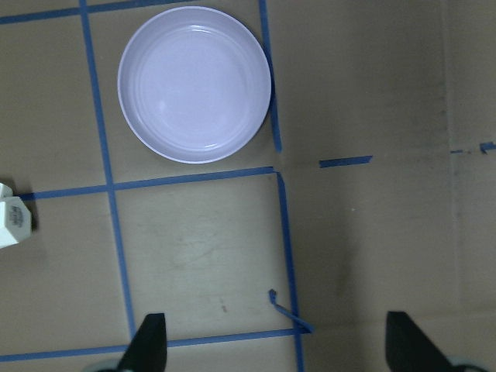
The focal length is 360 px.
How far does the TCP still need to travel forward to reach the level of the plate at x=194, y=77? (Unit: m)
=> 0.340 m
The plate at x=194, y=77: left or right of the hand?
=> Left
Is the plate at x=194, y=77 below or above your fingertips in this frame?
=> Above
